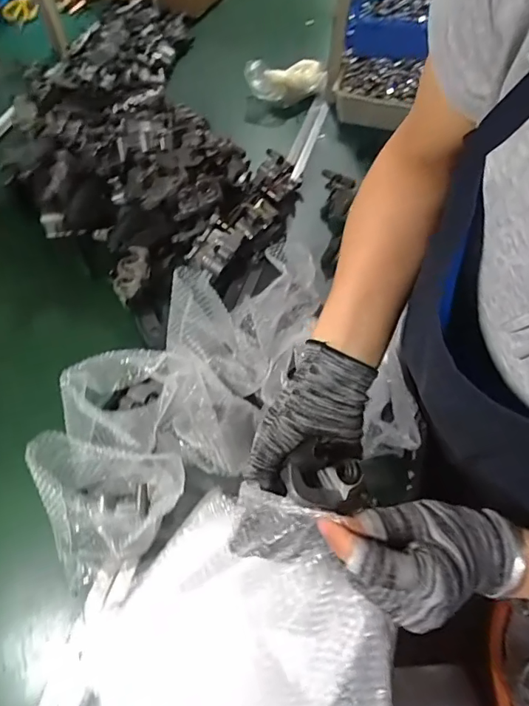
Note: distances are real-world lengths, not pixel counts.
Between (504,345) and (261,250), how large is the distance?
1.601ft

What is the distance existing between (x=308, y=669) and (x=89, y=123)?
33.68 inches

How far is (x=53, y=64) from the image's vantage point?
39.47 inches

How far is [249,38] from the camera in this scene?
44.99 inches

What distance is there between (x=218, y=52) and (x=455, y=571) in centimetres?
122.2

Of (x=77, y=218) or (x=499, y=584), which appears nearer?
(x=499, y=584)

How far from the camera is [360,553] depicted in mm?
290

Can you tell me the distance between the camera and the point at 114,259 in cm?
72.9

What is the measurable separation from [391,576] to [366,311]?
19.0cm

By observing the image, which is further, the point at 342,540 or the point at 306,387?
the point at 306,387

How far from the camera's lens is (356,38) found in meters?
0.851

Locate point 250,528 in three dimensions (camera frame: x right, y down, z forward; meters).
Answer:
(-0.011, 0.124, 0.336)

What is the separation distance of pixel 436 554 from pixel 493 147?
9.39 inches

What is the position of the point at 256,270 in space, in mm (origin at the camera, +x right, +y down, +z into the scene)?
(-14, -133, 734)

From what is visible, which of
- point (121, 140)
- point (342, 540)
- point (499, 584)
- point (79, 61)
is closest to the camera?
point (342, 540)

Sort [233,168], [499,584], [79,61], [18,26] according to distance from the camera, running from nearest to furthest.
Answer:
[499,584] < [233,168] < [79,61] < [18,26]

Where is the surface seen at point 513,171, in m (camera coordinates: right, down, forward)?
(0.124, -0.092, 0.240)

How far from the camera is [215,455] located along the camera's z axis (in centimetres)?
51.7

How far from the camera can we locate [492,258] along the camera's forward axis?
0.266 m

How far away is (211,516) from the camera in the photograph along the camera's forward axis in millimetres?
505

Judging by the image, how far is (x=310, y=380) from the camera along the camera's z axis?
1.171 feet

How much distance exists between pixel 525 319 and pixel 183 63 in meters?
1.097

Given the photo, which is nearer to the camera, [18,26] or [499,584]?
[499,584]
